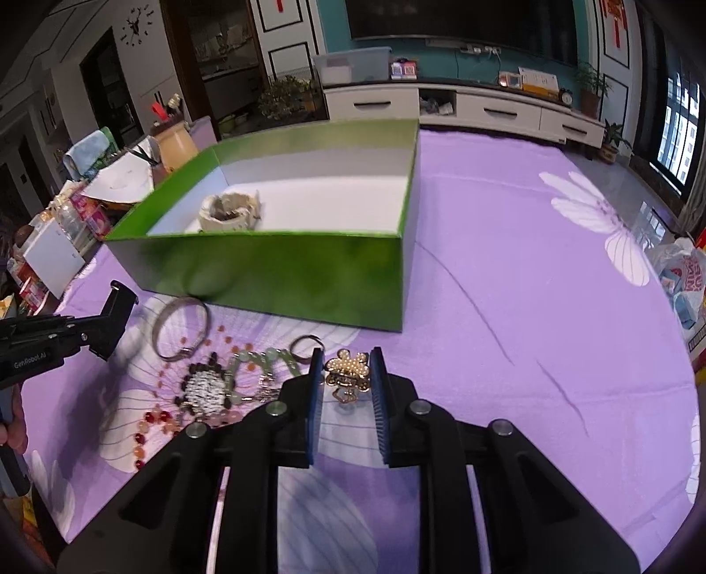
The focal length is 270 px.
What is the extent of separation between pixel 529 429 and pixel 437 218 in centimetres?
19.0

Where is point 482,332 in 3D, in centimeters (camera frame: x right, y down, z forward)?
(8.3, 2.8, 15.4)

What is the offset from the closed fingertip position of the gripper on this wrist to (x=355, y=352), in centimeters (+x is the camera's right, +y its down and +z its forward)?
(0.3, 0.2, 3.1)

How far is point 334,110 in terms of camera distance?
59.21 inches

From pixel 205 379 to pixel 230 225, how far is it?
14.6 cm

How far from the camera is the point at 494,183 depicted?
0.270m

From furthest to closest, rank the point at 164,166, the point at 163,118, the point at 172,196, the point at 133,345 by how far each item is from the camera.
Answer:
1. the point at 164,166
2. the point at 163,118
3. the point at 172,196
4. the point at 133,345

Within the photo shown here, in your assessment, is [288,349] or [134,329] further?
[134,329]

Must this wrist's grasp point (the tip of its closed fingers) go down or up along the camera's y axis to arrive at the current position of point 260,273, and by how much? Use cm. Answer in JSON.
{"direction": "up", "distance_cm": 4.5}

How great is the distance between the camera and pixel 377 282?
132 mm

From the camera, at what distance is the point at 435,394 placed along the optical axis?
0.441 ft

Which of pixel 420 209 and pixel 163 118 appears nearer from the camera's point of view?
pixel 420 209

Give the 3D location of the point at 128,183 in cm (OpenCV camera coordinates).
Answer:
(-42.2, -20.0, 36.3)

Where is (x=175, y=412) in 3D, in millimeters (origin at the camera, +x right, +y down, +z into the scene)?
(-117, 85, 142)

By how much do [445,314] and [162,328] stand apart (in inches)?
8.88

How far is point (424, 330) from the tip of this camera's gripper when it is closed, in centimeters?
5.7

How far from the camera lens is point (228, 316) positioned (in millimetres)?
192

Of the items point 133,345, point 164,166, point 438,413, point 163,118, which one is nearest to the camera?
point 438,413

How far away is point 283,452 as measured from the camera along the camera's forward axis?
6.0 cm

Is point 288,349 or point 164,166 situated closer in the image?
point 288,349

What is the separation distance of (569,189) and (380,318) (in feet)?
1.063

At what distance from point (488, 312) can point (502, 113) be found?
5.918 ft

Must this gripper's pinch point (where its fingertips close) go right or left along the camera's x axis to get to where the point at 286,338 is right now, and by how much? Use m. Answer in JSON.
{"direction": "left", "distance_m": 0.042}

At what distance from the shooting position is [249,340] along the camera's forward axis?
0.175 metres

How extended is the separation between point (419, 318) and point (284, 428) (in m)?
0.120

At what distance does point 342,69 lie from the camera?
4.251 ft

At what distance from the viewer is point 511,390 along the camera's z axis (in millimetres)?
126
